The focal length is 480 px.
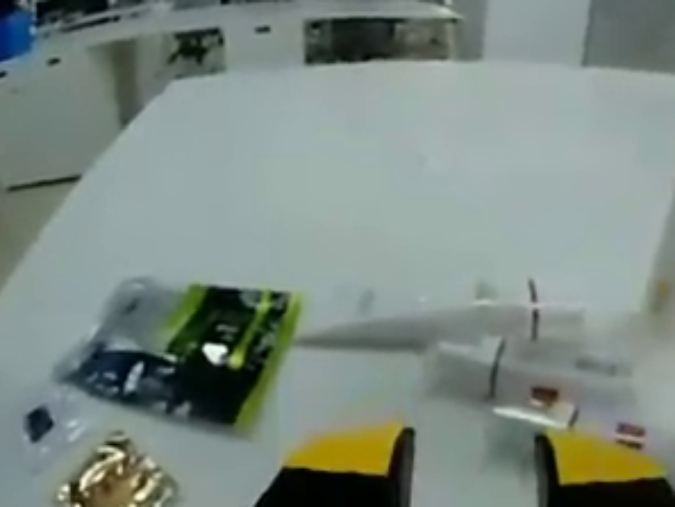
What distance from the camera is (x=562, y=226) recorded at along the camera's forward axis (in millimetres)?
404

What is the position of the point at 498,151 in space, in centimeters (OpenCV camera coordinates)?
(19.7, -12.6, 56.0)

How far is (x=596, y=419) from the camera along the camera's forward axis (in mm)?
203

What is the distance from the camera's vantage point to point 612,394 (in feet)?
0.708

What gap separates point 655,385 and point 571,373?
2.81 inches

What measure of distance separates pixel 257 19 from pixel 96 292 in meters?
2.139

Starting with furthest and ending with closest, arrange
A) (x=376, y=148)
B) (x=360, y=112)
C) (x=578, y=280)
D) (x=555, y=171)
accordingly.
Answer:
1. (x=360, y=112)
2. (x=376, y=148)
3. (x=555, y=171)
4. (x=578, y=280)

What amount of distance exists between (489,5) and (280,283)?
2543 mm

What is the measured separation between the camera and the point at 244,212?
468 mm

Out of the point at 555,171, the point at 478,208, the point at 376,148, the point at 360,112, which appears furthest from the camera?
the point at 360,112

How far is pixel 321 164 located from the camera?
55.0 cm

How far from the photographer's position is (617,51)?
2764 mm

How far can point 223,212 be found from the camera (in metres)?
0.472

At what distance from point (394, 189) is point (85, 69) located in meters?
2.420

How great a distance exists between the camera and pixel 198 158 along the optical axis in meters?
0.597

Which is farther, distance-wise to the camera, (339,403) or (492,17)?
(492,17)

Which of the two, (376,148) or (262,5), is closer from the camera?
(376,148)

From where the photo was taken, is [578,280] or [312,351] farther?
[578,280]

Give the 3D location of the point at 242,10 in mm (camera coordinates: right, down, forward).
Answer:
(-656, -1411, 2609)

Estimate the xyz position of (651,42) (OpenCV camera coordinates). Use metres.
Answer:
(1.963, -1.381, 2.397)

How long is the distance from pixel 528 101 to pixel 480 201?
0.400 m

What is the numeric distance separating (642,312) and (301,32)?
2.211 meters

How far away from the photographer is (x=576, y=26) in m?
2.382
